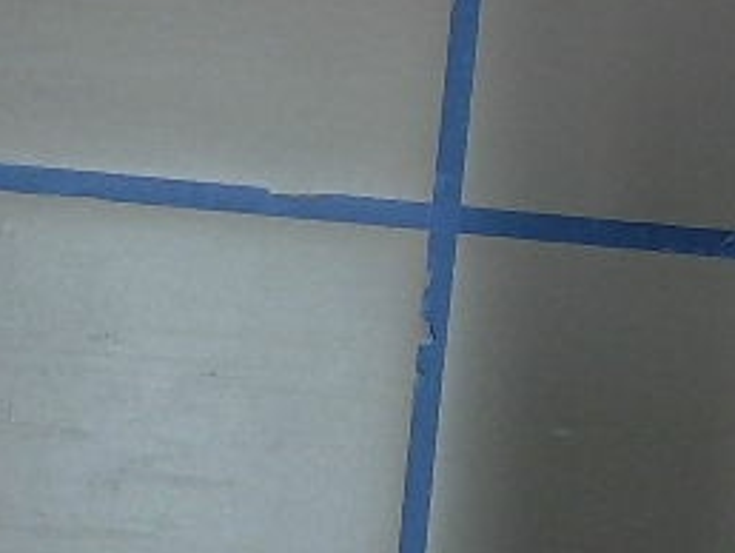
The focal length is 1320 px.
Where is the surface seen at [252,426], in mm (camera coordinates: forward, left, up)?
(483, 42, -54)

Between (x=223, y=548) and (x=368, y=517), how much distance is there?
5.5 centimetres

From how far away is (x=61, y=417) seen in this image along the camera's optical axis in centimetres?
48.7

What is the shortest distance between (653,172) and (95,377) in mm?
214

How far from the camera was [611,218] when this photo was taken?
46.5 cm

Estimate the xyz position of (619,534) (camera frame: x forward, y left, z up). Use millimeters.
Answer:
(482, -92, -94)

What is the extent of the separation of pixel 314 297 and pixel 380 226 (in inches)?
1.38

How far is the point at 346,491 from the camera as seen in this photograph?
48.5 cm

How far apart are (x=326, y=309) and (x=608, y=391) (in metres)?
0.106

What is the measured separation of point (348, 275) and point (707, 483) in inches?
5.91

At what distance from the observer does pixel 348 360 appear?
1.567 ft

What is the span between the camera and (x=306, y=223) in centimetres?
47.1

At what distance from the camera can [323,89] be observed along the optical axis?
0.463m

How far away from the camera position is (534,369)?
1.556 ft

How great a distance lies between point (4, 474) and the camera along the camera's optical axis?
1.611ft

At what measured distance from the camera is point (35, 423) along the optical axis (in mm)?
488

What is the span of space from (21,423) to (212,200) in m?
0.109

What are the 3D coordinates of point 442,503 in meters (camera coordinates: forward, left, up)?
(0.484, -0.028, -0.083)
